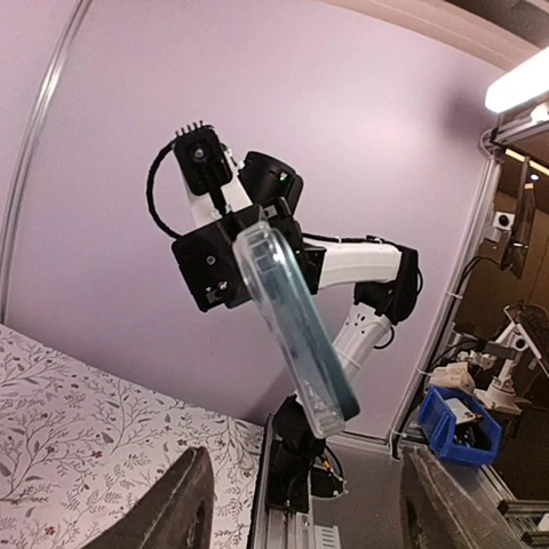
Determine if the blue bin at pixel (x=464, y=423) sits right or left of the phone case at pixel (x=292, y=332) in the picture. right
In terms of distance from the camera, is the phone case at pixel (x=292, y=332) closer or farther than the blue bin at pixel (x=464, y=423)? closer
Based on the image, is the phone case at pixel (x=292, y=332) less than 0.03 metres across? yes
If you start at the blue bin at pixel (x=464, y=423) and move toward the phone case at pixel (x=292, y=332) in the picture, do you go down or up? up
